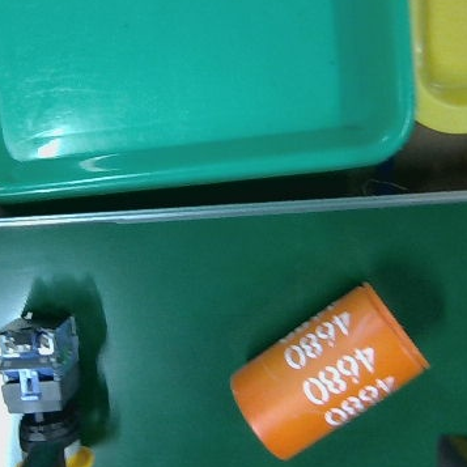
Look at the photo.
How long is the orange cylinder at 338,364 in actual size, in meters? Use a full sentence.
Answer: End to end, the orange cylinder at 338,364 spans about 0.080 m.
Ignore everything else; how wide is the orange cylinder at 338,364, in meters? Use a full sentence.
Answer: The real width of the orange cylinder at 338,364 is roughly 0.045 m.
